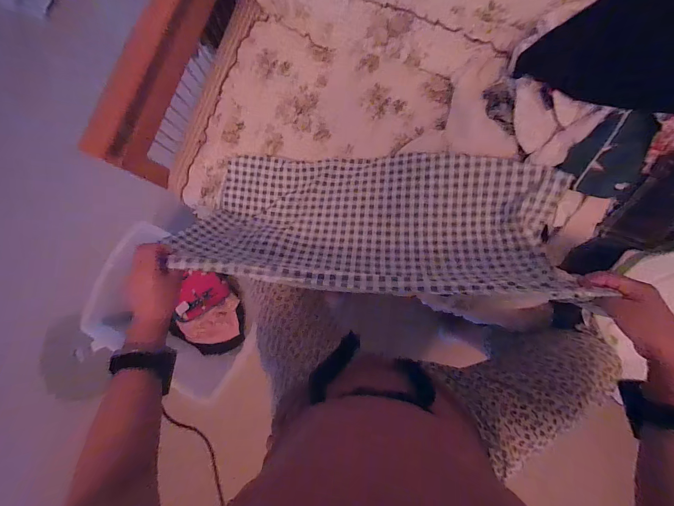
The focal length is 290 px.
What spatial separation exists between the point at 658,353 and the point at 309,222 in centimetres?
55.9

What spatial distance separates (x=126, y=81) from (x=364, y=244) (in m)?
0.558

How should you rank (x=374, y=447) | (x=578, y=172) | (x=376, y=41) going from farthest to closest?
(x=376, y=41) > (x=578, y=172) > (x=374, y=447)

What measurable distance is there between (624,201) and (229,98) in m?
0.803

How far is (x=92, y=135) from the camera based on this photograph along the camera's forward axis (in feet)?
1.727

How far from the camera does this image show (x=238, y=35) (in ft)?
2.296

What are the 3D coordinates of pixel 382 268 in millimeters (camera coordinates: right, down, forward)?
(88, 31, 563)

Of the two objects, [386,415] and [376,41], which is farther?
[376,41]

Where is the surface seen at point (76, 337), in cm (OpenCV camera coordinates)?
(-68.7, 22.3, 76.0)

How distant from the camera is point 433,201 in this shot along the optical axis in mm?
588

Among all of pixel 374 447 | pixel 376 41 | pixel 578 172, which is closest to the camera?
pixel 374 447

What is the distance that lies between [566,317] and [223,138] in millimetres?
839

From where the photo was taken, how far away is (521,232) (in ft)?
1.783

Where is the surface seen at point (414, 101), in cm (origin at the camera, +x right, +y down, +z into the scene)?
(17.6, -34.5, 65.7)

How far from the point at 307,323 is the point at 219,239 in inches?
9.54

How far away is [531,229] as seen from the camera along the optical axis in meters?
0.535

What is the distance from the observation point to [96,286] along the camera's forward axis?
0.782 metres

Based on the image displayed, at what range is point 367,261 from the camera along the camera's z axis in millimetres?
579

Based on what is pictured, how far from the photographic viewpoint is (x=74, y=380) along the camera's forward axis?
30.48 inches

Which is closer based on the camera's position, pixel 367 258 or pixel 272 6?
pixel 367 258

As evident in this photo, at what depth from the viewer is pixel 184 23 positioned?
60.8 cm

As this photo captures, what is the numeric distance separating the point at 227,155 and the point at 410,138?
0.417m

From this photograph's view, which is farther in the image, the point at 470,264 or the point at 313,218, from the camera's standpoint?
the point at 313,218
